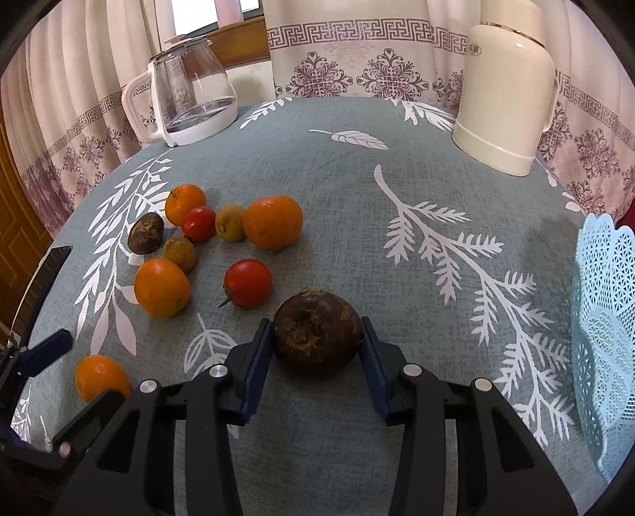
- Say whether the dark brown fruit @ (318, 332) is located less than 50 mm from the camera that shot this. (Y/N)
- N
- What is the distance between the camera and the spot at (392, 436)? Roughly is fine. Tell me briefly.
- The camera is 88 mm from the spot at (392, 436).
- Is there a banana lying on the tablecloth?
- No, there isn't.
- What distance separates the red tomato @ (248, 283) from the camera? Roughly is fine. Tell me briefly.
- Depth: 130 mm.
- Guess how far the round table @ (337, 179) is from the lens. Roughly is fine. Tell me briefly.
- Close to 209 mm.
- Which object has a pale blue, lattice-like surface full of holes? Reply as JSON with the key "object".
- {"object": "basket"}
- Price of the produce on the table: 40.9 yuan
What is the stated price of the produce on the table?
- The produce is priced at 40.9 yuan.
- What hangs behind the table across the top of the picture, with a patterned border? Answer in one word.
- Curtains
